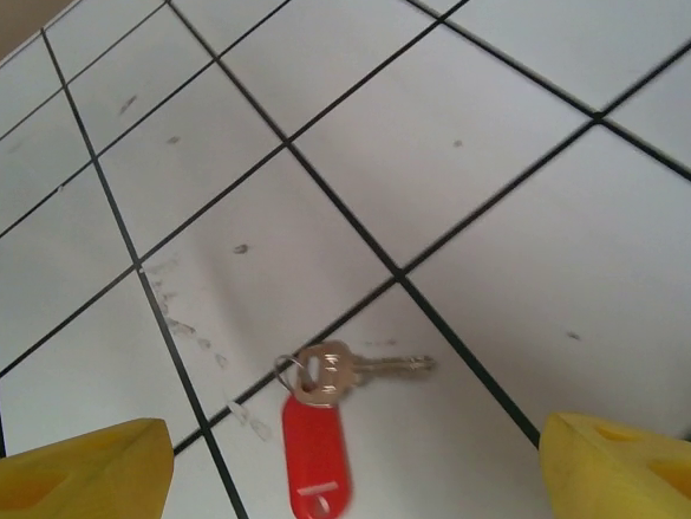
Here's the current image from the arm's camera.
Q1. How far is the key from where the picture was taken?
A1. I'd estimate 0.179 m.

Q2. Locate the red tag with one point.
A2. (313, 458)

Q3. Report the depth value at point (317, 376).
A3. 0.179 m, roughly.

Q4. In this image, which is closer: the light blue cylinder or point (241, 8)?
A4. There isn't a light blue cylinder in this view.

